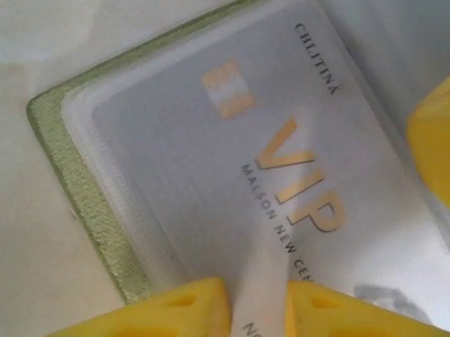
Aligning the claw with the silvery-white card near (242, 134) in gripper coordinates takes 0.1 in to the left and 1.2 in up.
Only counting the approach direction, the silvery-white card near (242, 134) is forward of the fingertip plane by 0.8 in.
